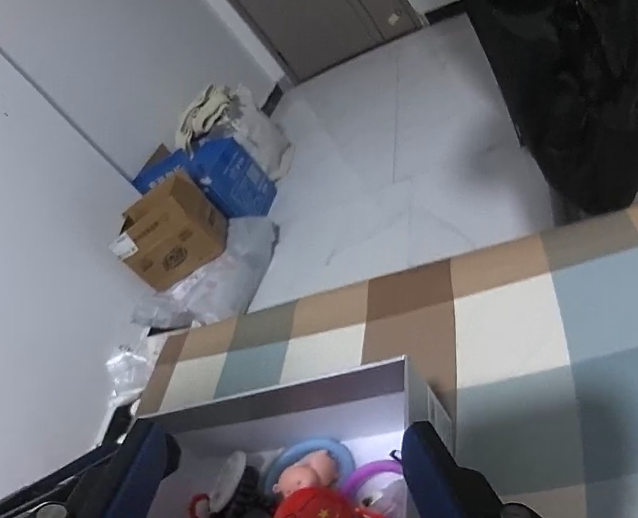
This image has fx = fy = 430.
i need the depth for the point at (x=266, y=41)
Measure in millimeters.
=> Around 2268mm.
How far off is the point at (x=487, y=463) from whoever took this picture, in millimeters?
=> Around 175mm.
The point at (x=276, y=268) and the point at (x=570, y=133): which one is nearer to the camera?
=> The point at (x=570, y=133).
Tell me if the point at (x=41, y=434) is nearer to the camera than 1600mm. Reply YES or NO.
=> YES.
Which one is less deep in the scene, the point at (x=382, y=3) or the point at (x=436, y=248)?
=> The point at (x=436, y=248).
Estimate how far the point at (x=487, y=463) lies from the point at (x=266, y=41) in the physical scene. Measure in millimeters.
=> Around 2520mm.
